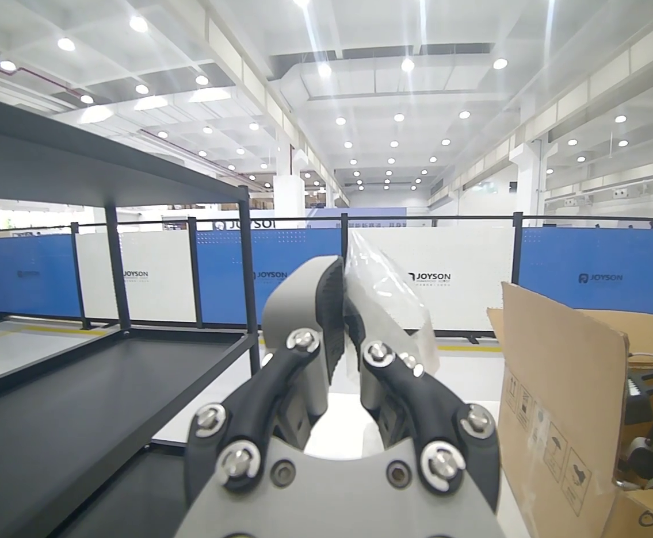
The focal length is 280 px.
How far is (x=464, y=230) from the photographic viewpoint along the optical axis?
7.455 feet

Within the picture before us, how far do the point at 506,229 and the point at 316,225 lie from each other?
163.5cm

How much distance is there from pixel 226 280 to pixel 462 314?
7.186 ft

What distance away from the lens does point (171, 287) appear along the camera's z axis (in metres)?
2.772

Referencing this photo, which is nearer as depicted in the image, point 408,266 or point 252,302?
point 252,302

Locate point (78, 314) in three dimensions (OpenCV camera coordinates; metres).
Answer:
(-2.691, 0.492, 2.970)

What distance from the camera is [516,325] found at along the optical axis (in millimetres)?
340

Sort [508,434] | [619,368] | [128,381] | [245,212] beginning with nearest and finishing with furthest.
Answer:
[619,368]
[508,434]
[128,381]
[245,212]

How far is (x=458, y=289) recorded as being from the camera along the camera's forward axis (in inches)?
91.64

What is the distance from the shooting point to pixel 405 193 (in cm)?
743.1

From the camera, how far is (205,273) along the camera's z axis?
2.707m

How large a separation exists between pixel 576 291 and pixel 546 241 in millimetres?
518

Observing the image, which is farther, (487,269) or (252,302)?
(487,269)

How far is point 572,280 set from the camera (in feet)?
7.052

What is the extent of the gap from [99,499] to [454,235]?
2483 mm

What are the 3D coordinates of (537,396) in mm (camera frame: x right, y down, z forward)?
(240, 147, 287)

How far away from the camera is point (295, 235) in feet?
8.280
